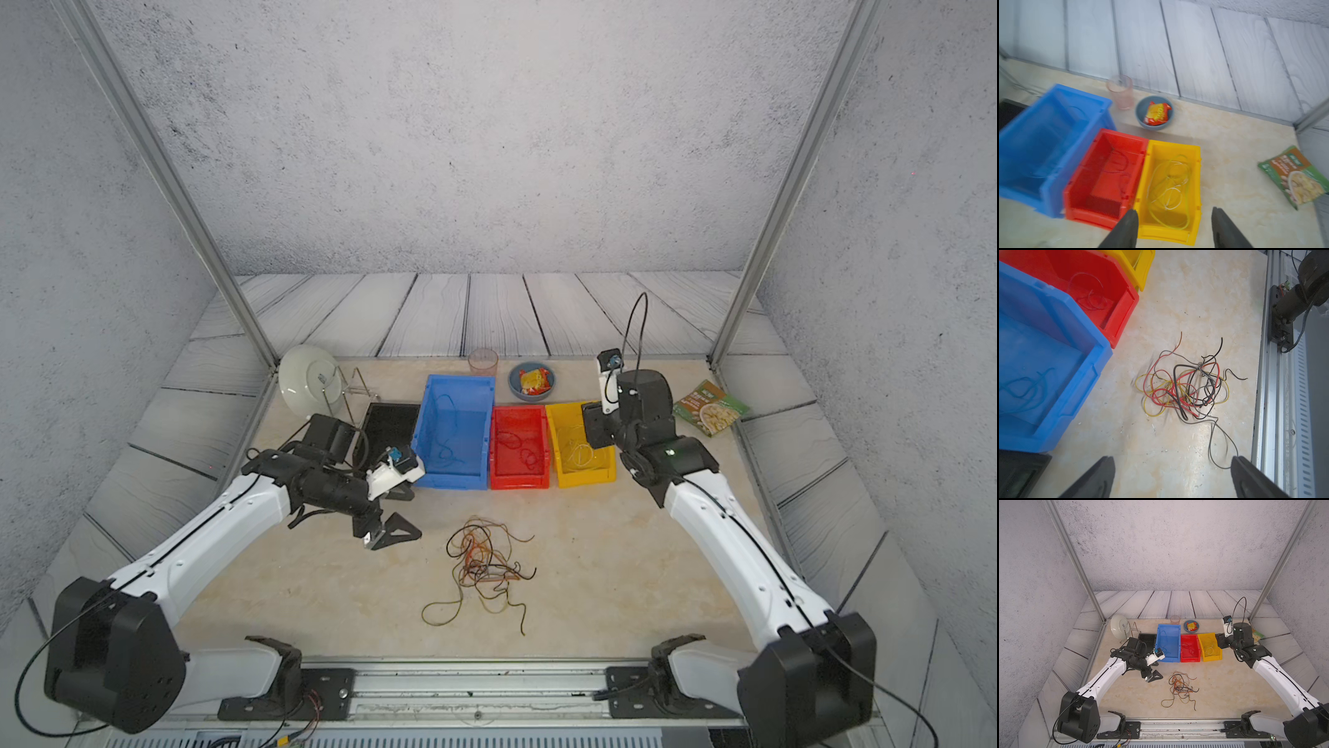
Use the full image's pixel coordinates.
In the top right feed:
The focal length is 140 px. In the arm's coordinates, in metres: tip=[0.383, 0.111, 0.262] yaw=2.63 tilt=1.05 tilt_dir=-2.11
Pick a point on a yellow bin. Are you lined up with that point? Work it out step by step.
Yellow bin: pixel (1195, 178)
Going straight down, the gripper lands at: (1169, 225)
Offset right in the picture ~ 0.050 m
Offset up in the picture ~ 0.073 m
Picture right, in the arm's axes = (cos(yaw), sin(yaw)) = (cos(2.63), sin(2.63)) = (-0.872, 0.490)
Picture up, in the arm's axes = (-sin(yaw), cos(yaw)) = (-0.490, -0.872)
Move = offset right * picture right + offset up * picture up = 0.050 * (-0.872, 0.490) + 0.073 * (-0.490, -0.872) = (-0.079, -0.039) m
Target = tip + move = (0.383, 0.111) + (-0.079, -0.039) = (0.304, 0.072) m
Length of the move = sqrt((-0.079)**2 + (-0.039)**2) = 0.088 m
Lined up (within 0.02 m)? 0.088 >= 0.02, so no
